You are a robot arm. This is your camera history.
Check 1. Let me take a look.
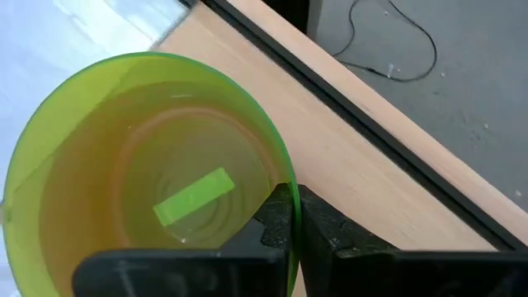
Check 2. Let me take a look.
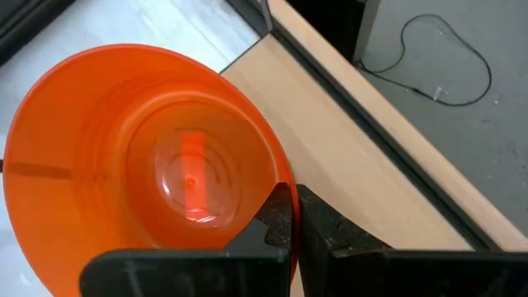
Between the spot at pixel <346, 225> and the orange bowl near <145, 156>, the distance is 122 mm.
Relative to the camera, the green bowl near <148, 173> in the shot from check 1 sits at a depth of 145 mm.
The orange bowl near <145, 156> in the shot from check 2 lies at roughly 150 mm from the camera.
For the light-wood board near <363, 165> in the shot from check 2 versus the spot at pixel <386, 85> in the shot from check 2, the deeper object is the spot at pixel <386, 85> in the shot from check 2.
